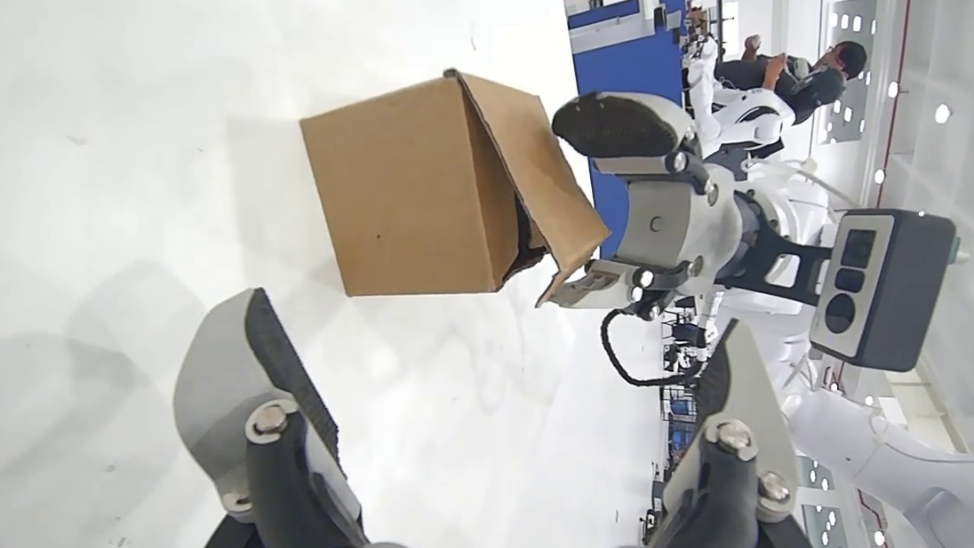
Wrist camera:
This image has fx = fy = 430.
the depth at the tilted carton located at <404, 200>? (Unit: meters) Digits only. 0.17
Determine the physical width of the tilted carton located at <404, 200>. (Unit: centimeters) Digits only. 11
